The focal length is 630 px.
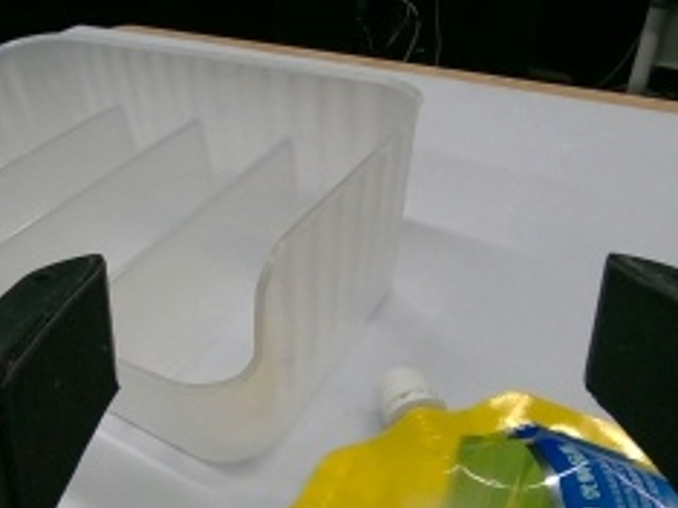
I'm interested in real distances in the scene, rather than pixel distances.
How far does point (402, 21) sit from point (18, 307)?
80.56 inches

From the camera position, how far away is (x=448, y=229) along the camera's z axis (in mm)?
327

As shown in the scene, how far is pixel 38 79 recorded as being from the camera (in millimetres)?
332

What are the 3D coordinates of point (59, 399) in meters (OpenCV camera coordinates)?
(-0.034, 0.018, 0.073)

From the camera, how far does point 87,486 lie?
210 millimetres

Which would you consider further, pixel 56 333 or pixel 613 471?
pixel 613 471

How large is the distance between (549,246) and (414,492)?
6.59 inches

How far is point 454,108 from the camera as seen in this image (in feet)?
1.457

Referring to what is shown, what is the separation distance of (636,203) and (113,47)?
0.283 meters

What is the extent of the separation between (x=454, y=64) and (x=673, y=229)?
69.67 inches

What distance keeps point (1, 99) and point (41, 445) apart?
12.18 inches

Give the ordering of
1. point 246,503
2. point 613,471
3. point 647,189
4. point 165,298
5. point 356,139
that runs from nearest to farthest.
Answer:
point 613,471 < point 246,503 < point 165,298 < point 356,139 < point 647,189

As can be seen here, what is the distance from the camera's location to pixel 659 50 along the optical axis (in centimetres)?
156.3

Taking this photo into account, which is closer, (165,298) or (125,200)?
(165,298)

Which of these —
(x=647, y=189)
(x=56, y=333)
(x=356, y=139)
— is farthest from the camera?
(x=647, y=189)

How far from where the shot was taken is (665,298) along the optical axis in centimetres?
8.4

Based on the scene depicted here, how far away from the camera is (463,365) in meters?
0.252

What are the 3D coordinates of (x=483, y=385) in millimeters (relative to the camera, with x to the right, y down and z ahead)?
(55, 50, 244)

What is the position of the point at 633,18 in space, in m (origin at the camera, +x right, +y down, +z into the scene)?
(0.728, -0.584, 1.612)

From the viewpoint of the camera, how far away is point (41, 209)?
284 mm

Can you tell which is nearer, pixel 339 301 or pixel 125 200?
pixel 339 301

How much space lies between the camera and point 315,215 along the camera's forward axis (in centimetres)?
18.1

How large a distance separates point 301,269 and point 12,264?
0.118m
